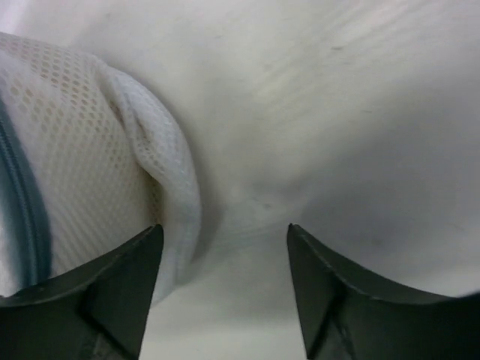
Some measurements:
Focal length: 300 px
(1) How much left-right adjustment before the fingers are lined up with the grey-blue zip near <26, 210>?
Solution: For the grey-blue zip near <26, 210>: 6.2 centimeters to the left.
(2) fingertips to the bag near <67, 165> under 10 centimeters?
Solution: Yes.
